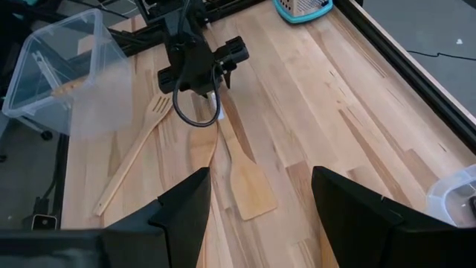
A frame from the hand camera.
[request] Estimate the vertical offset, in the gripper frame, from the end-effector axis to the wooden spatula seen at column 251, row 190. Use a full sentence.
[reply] In the gripper frame, the vertical correction needed to align with the wooden spatula seen at column 251, row 190 is 18.3 cm down.
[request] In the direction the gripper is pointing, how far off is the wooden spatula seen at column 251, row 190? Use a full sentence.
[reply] The along-axis distance from the fingertips to the wooden spatula seen at column 251, row 190 works out to 26.3 cm.
